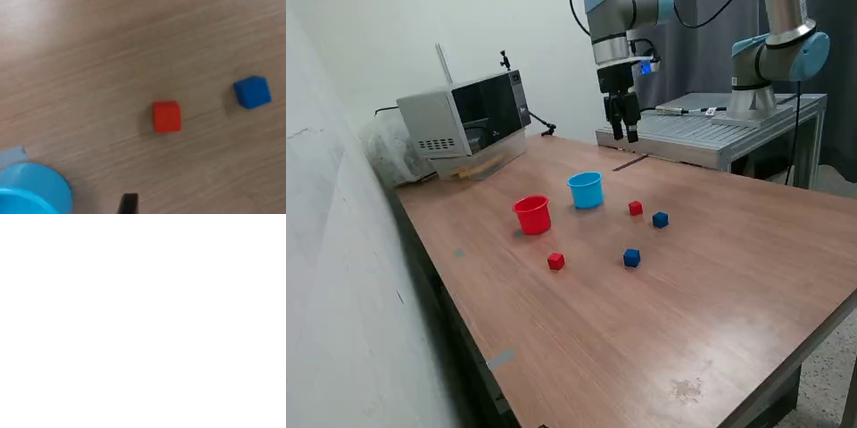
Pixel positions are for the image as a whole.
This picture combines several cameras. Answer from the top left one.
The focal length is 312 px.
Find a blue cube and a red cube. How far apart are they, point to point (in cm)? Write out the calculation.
Blue cube: at (252, 92), depth ~ 31.3 cm
Red cube: at (166, 116), depth ~ 30.1 cm
Difference across the image ~ 8.9 cm
Depth difference = 31.3 - 30.1 = 1.2 cm
Straight-line distance = sqrt(difference across the image**2 + depth difference**2) = sqrt(8.9**2 + 1.2**2) = 9.0 cm
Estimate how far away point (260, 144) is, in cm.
35.0
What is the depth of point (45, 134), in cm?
31.3
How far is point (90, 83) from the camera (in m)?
0.313
